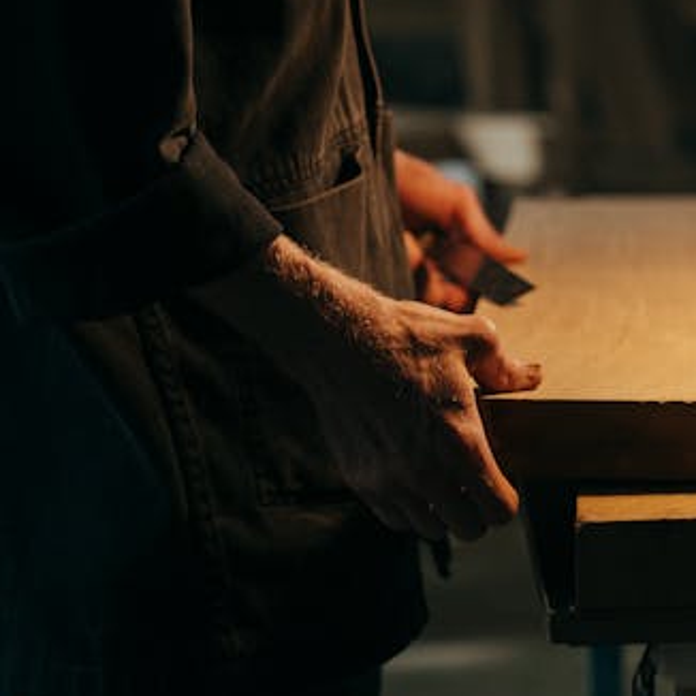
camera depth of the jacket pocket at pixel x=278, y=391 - 6.4 feet
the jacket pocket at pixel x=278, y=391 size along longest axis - 0.7 feet
